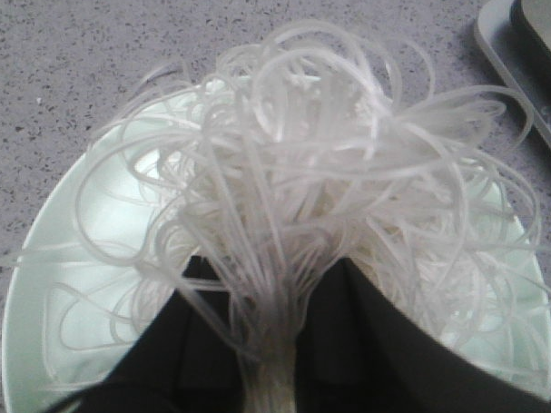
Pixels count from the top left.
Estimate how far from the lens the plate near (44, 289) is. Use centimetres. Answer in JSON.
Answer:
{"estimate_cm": 15.9}
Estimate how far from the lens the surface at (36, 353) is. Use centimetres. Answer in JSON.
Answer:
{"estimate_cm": 15.1}
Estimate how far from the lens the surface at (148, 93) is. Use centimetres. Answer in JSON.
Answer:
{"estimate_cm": 20.8}
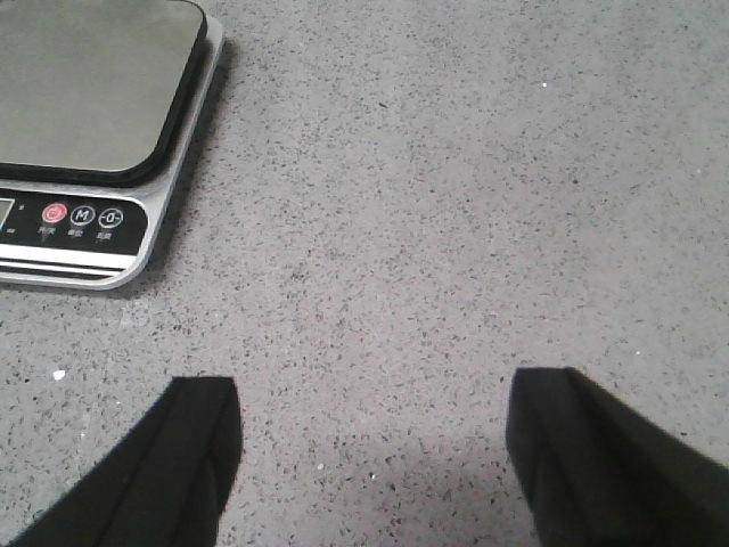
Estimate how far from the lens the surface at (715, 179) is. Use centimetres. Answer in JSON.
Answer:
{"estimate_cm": 33.1}
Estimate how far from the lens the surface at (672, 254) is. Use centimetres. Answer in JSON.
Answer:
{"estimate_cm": 30.3}
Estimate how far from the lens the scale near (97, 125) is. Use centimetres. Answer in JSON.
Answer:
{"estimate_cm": 30.0}
